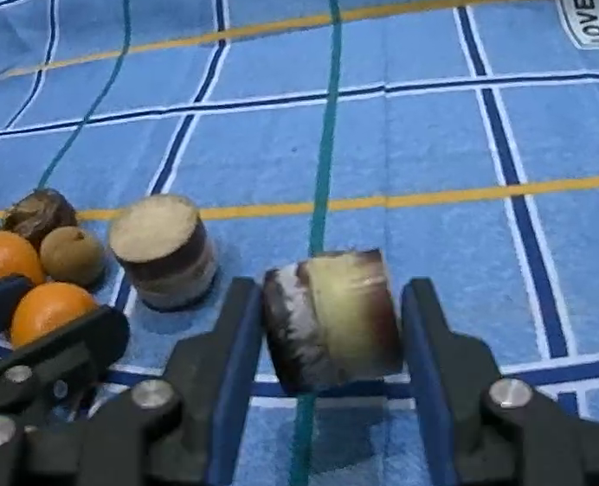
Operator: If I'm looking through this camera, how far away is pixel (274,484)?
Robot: 13.7 cm
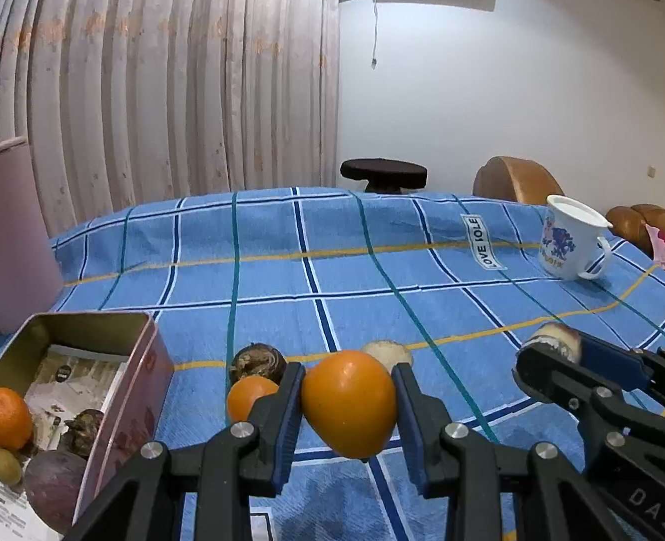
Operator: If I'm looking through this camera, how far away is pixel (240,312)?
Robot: 26.1 cm
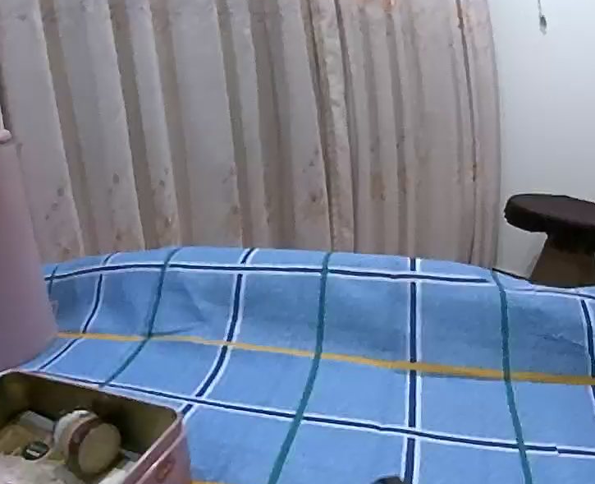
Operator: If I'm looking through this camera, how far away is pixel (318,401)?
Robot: 33.9 cm
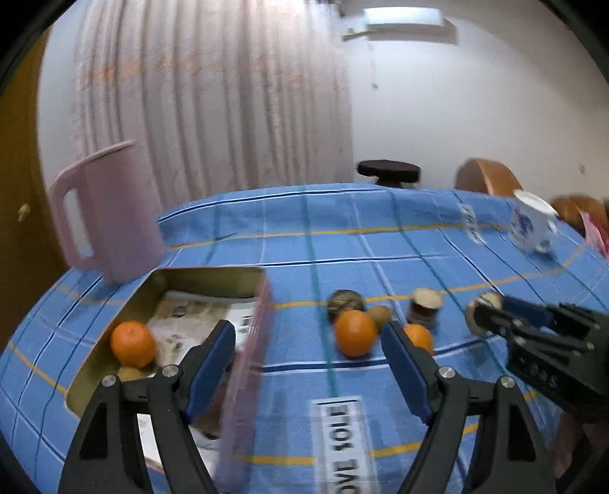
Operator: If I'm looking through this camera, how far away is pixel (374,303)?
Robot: 23.6 cm
